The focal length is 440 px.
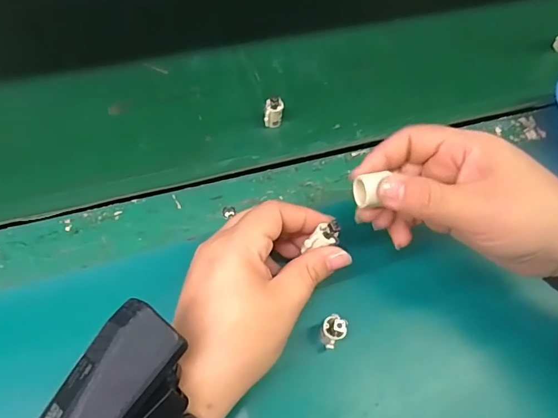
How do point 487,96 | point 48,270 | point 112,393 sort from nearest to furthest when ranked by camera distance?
point 112,393, point 48,270, point 487,96

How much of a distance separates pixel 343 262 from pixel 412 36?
304mm

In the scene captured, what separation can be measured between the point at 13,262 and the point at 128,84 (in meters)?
0.180

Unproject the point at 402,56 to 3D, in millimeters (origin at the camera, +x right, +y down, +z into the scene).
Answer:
(121, -150, 428)

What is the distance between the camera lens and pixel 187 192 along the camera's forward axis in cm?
32.7

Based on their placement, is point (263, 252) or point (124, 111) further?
point (124, 111)

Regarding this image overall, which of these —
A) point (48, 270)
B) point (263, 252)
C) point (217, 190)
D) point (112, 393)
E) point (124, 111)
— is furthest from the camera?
point (124, 111)

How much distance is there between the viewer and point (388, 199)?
0.237 meters

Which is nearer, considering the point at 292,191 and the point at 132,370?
the point at 132,370

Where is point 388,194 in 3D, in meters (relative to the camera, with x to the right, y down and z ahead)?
(0.059, -0.008, 0.236)

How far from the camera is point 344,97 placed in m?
0.394

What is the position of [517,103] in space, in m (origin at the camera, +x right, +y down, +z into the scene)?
(0.220, -0.098, 0.403)

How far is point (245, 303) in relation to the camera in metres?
0.216

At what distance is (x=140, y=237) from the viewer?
0.305 m

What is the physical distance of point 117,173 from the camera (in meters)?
0.336

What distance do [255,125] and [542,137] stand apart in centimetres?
24.9

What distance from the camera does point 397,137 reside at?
254mm

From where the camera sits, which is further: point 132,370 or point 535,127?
point 535,127

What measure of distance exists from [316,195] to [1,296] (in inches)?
8.82

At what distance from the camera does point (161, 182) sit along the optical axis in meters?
0.332

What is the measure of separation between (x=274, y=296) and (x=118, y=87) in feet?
0.851

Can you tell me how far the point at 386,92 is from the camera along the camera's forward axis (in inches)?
15.96

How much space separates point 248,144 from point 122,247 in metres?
0.129
